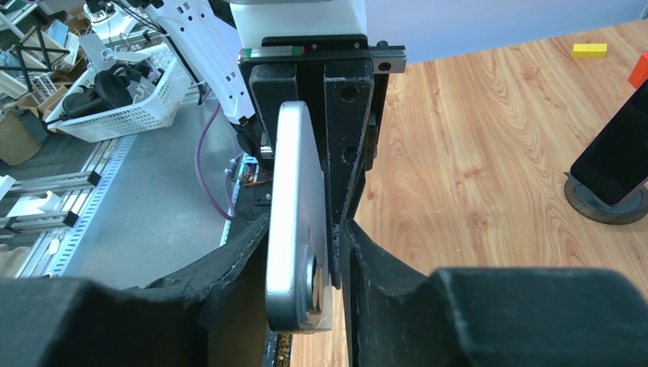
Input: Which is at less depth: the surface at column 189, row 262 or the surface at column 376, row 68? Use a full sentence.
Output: Between the surface at column 189, row 262 and the surface at column 376, row 68, the one more in the foreground is the surface at column 376, row 68.
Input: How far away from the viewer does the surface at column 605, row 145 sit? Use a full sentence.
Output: The camera is separated from the surface at column 605, row 145 by 15.5 inches.
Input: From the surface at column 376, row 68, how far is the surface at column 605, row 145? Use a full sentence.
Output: Going straight from the surface at column 376, row 68 to the surface at column 605, row 145 covers 15.7 inches.
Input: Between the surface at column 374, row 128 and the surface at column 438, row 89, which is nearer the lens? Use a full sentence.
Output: Of the surface at column 374, row 128 and the surface at column 438, row 89, the one nearer the lens is the surface at column 374, row 128.
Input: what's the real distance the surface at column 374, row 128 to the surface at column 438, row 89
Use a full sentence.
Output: The distance of the surface at column 374, row 128 from the surface at column 438, row 89 is about 21.5 inches.
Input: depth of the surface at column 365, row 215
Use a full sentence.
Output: Along the camera's viewing axis, the surface at column 365, row 215 is 21.1 inches out.
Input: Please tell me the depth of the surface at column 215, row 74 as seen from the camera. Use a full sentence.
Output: The depth at the surface at column 215, row 74 is 18.5 inches.
